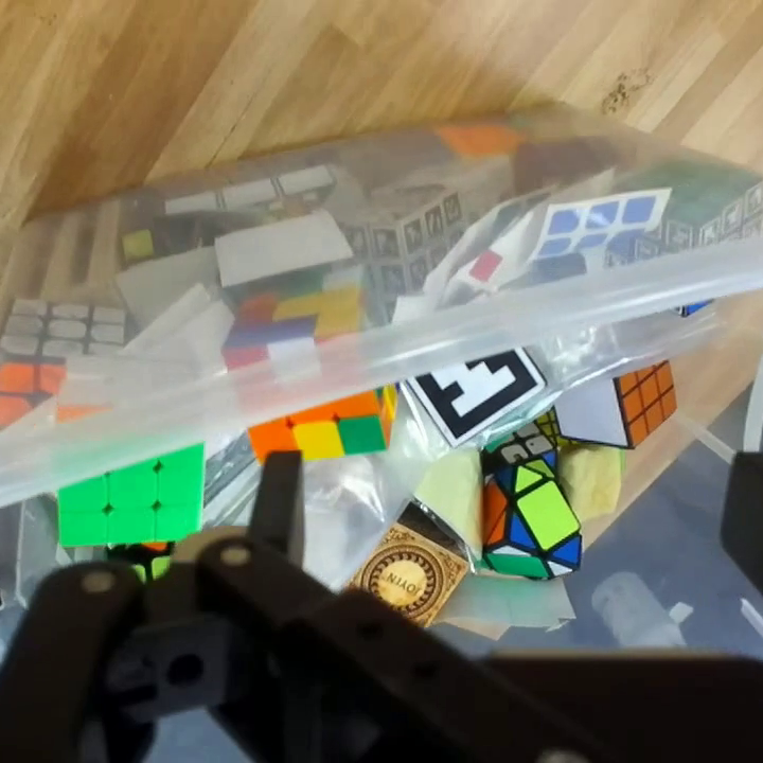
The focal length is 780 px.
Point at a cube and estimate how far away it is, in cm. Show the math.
Location: (530, 538)
Edges: (506, 467), (542, 579)
Span in pixels = √((542 − 506)² + (579 − 467)²) = 118 px
Real span ≈ 7.6 cm
Distance = focal length × real span ÷ span in pixels = 780 × 7.6 ÷ 118 = 50.2 cm
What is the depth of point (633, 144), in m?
0.428
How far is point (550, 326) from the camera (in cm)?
25.6
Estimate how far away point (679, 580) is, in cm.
52.0
